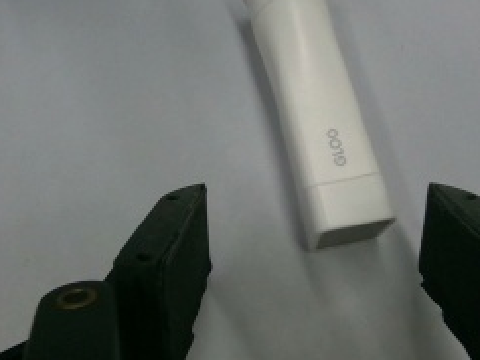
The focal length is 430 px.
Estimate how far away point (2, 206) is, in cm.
12.0
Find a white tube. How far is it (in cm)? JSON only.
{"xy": [313, 93], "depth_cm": 11.2}
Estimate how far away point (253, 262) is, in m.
0.115
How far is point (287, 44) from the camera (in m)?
0.118
